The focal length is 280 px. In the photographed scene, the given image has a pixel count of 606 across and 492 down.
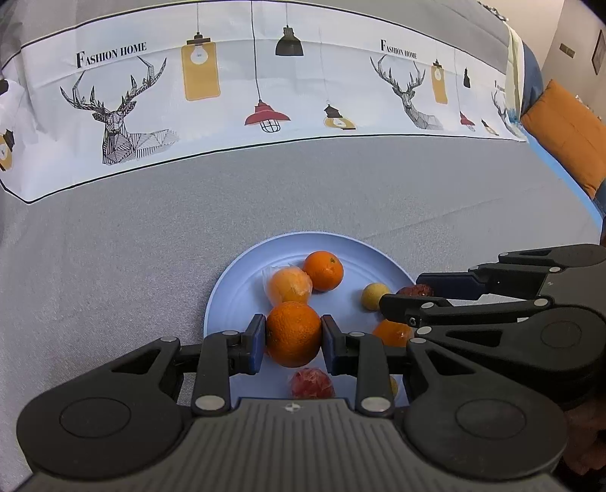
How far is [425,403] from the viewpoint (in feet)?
0.19

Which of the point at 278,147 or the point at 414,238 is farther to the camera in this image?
the point at 278,147

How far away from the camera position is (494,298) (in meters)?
0.29

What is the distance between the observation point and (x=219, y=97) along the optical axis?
16.25 inches

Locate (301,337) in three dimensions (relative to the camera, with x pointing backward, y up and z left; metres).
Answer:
(-0.137, -0.042, -0.003)

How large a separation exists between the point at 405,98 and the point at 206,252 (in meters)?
0.59

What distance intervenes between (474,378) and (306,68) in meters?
0.55

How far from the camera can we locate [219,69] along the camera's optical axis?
0.40m

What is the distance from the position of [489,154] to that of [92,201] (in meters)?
0.85

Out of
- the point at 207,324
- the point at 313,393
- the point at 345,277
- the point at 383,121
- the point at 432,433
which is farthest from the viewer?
the point at 383,121

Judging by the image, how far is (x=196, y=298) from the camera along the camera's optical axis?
0.801 feet

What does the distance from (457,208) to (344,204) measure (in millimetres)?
201

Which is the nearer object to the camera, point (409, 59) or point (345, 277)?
point (345, 277)

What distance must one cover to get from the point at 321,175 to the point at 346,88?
26.7cm

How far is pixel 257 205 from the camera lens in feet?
1.07

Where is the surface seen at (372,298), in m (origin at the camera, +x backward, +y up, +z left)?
(-0.250, -0.041, -0.071)

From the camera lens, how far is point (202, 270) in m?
0.26

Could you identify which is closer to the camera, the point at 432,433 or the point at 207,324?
the point at 432,433

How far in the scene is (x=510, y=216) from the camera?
0.42 metres

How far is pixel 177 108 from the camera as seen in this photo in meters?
0.39

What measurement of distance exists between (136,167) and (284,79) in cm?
30.4

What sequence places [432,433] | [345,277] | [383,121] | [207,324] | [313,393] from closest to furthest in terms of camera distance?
[432,433]
[313,393]
[207,324]
[345,277]
[383,121]

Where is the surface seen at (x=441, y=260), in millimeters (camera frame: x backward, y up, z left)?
(-320, -8, -182)
